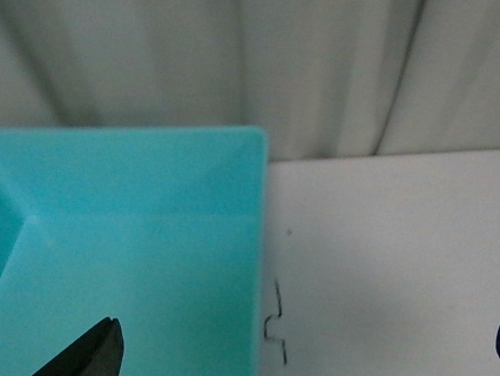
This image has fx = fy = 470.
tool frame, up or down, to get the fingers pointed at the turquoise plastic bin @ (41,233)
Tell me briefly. Move the gripper down.
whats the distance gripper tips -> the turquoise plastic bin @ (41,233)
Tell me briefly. Approximately 38.8 cm.
